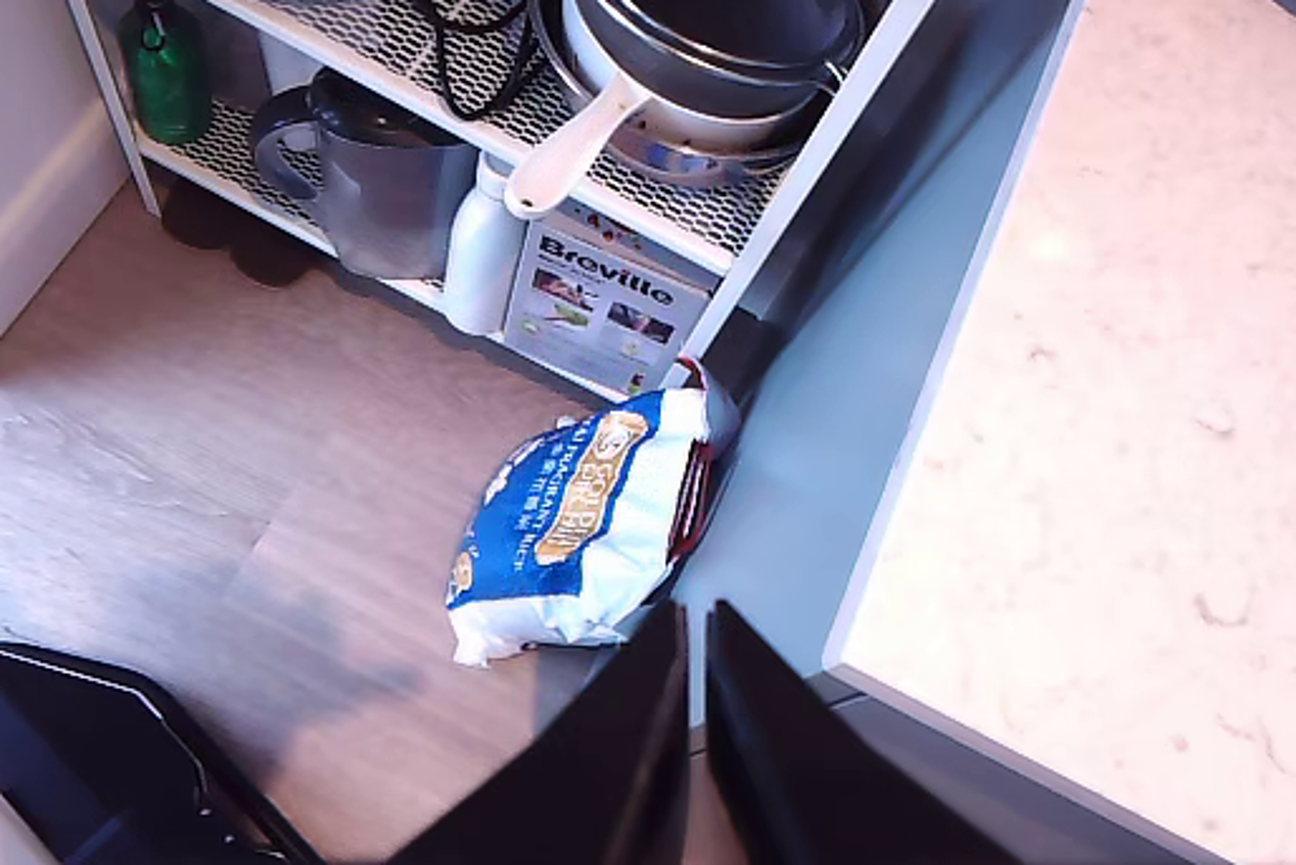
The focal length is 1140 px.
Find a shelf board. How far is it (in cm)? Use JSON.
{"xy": [366, 31], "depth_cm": 89.4}
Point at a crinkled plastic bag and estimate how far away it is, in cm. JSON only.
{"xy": [591, 510], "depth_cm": 104.0}
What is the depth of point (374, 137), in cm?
96.9
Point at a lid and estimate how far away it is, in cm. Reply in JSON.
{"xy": [349, 112], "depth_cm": 96.8}
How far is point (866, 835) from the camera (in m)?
0.082
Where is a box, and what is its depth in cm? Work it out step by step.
Pixel: (606, 303)
Opposite edges: (519, 262), (680, 347)
Apparent size = √((680 - 519)² + (347 - 262)²) = 182 px
Physical size ≈ 16.6 cm
Depth = focal length × physical size / apparent size = 1140 × 16.6 / 182 = 104.0 cm
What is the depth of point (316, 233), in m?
1.180
